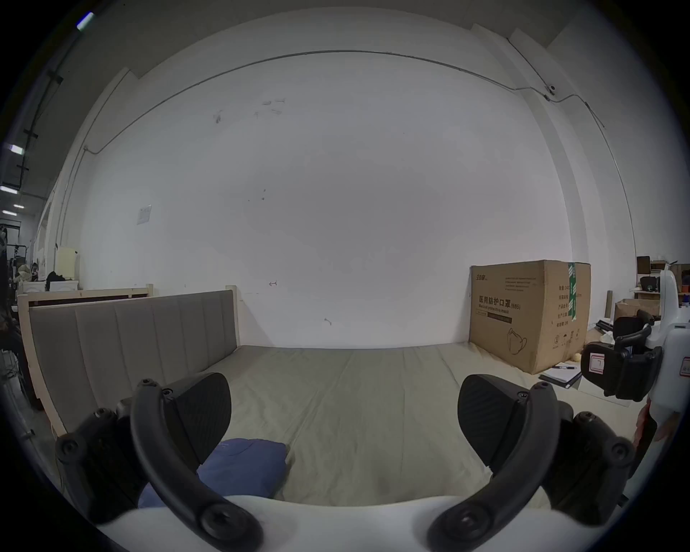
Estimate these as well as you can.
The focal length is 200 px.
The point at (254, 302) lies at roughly 119.4 centimeters from the camera.
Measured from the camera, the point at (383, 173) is 118.5 centimeters away.
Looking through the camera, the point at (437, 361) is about 89.9 centimeters away.
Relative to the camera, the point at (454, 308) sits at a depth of 118.0 centimeters.
